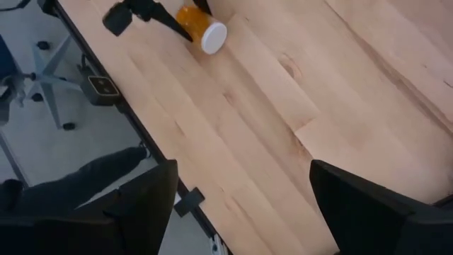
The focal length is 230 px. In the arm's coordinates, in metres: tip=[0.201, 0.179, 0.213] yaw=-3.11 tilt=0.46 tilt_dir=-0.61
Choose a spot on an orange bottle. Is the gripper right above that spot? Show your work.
Orange bottle: at (207, 30)
Where the gripper would land: (292, 128)
Gap right in the picture ≈ -0.111 m
Gap up in the picture ≈ 0.133 m
Picture right, in the arm's axes = (cos(yaw), sin(yaw)) = (cos(-3.11), sin(-3.11)) = (-1.000, -0.032)
Picture up, in the arm's axes = (-sin(yaw), cos(yaw)) = (0.032, -1.000)
Move = gap right * picture right + gap up * picture up = -0.111 * (-1.000, -0.032) + 0.133 * (0.032, -1.000) = (0.115, -0.129) m
Goal = tip + move = (0.201, 0.179) + (0.115, -0.129) = (0.316, 0.050) m
Distance to move = sqrt(0.115^2 + (-0.129)^2) = 0.173 m
Lined up (within 0.02 m)? 0.173 >= 0.02, so no
